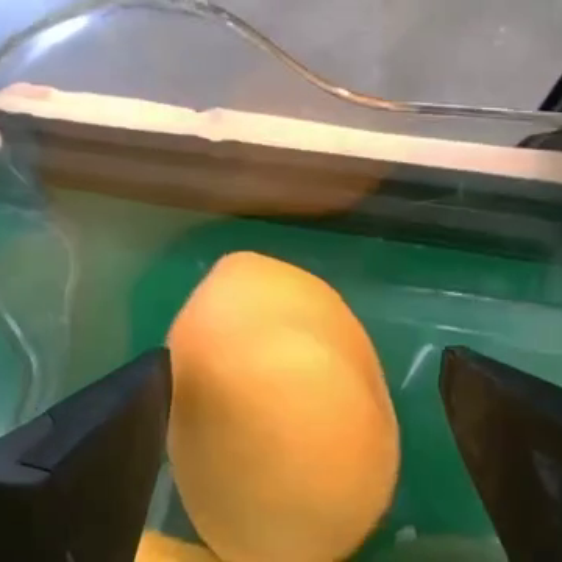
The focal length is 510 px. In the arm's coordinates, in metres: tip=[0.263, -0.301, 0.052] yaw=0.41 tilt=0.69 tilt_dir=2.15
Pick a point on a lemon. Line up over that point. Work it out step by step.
Lemon: at (281, 408)
Where the gripper would land: (314, 368)
Gap right in the image ≈ -0.007 m
Gap up in the image ≈ -0.008 m
Image right, in the arm's axes = (cos(yaw), sin(yaw)) = (cos(0.41), sin(0.41)) = (0.917, 0.399)
Image up, in the arm's axes = (-sin(yaw), cos(yaw)) = (-0.399, 0.917)
Move = gap right × image right + gap up × image up = -0.007 × (0.917, 0.399) + (-0.008) × (-0.399, 0.917) = (-0.003, -0.010) m
New position = tip + move = (0.263, -0.301) + (-0.003, -0.010) = (0.260, -0.311) m
Distance to move = √((-0.003)² + (-0.010)²) = 0.010 m
Already lined up (within 0.02 m)? 0.010 < 0.02, so yes
